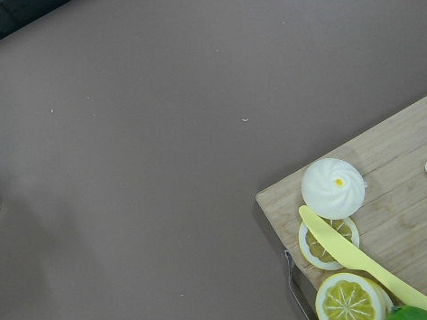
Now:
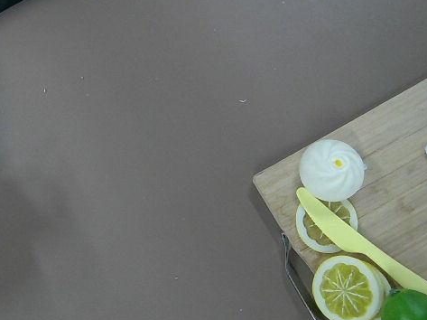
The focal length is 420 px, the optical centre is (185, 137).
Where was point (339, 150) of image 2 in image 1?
[340, 169]
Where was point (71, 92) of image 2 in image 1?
[78, 112]
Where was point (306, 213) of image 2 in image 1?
[308, 231]
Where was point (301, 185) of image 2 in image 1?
[304, 203]
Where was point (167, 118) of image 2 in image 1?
[171, 137]
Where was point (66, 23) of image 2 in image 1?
[72, 44]
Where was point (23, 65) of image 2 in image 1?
[30, 86]
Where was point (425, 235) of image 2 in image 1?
[426, 252]
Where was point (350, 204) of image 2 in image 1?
[352, 222]
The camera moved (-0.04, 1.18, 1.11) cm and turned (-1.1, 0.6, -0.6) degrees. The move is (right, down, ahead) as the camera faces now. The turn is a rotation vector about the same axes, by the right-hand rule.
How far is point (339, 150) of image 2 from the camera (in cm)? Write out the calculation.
Same point in image 1: (340, 169)
Lens distortion: small
Without the rotation = (340, 169) rotated by (1.1, -0.6, 0.6) degrees = (335, 162)
Disparity in y = 162 − 150 = 12 px
Pixels from centre = 162 − 137 = 25 px
Depth = (focal length × move down − pixels from centre × move ahead) ÷ disparity = (420 × 1.18 − 25 × 1.11) ÷ 12 = (495.6 − 27.75) ÷ 12 = 467.85 ÷ 12 = 39.0 cm
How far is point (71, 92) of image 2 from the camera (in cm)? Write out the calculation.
Same point in image 1: (78, 112)
Lens distortion: small
Without the rotation = (78, 112) rotated by (1.1, -0.6, 0.6) degrees = (73, 103)
Disparity in y = 103 − 92 = 11 px
Pixels from centre = 103 − 137 = -34 px
Depth = (focal length × move down − pixels from centre × move ahead) ÷ disparity = (420 × 1.18 − (-34) × 1.11) ÷ 11 = (495.6 − (-37.74)) ÷ 11 = 533.34 ÷ 11 = 48.5 cm
